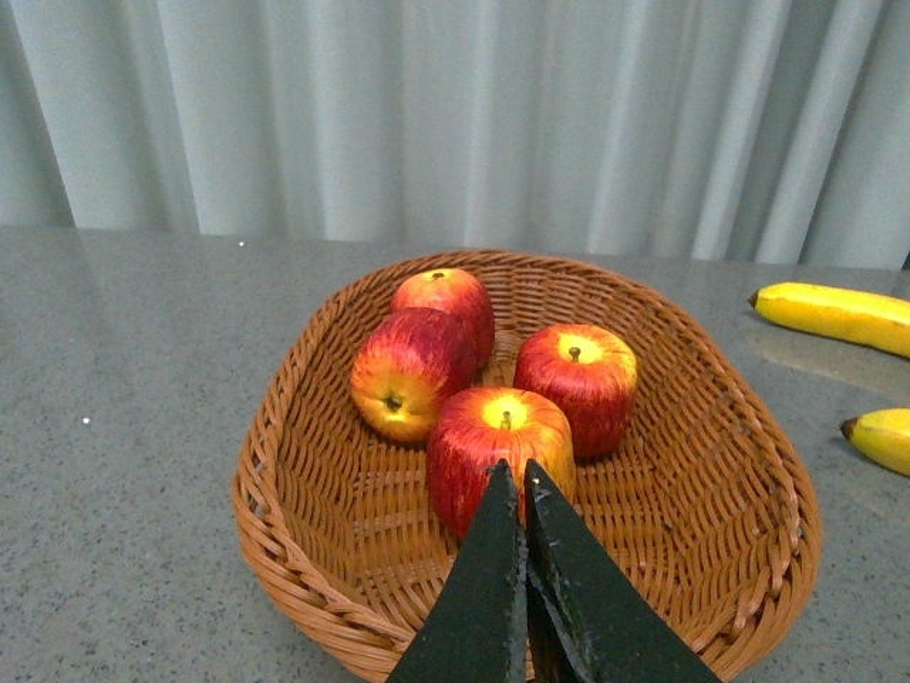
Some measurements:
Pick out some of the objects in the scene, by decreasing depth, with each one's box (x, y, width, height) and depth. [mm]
yellow banana: [749, 282, 161, 75]; 451 mm
red apple: [391, 268, 104, 101]; 350 mm
yellow banana: [840, 408, 70, 69]; 328 mm
red apple: [350, 307, 126, 136]; 290 mm
red apple: [513, 324, 124, 136]; 288 mm
brown wicker basket: [233, 250, 589, 432]; 262 mm
red apple: [427, 387, 149, 152]; 236 mm

